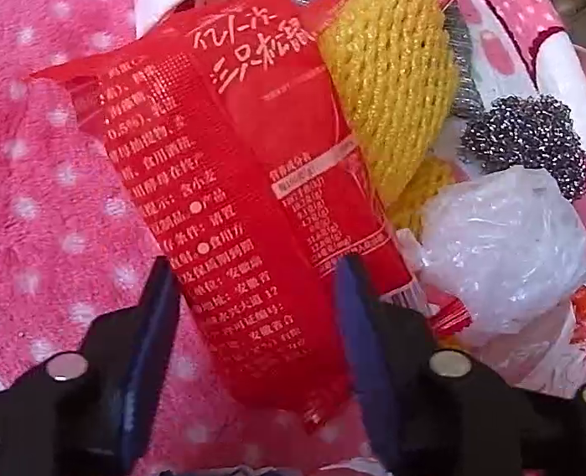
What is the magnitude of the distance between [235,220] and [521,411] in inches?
2.90

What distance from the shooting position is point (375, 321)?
0.315 ft

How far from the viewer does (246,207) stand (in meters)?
0.12

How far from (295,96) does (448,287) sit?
0.07 m

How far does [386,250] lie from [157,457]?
8.6 cm

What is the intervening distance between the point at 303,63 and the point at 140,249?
0.244ft

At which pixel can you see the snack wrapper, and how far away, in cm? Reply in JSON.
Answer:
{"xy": [231, 158], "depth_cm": 11.6}

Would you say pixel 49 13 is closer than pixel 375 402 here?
No

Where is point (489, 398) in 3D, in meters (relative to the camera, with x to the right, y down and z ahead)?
(0.031, 0.026, 0.075)

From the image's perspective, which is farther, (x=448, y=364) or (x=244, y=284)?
(x=244, y=284)

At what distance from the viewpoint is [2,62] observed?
0.464ft

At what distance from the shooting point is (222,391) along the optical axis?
151mm

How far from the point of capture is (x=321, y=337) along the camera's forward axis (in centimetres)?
12.8

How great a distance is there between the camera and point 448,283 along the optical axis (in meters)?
0.15

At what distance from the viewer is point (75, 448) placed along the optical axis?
0.07 meters

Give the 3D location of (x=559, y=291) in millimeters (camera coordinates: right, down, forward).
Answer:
(91, 22, 162)

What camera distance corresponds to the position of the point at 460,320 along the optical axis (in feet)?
0.50

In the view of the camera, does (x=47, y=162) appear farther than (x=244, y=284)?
Yes
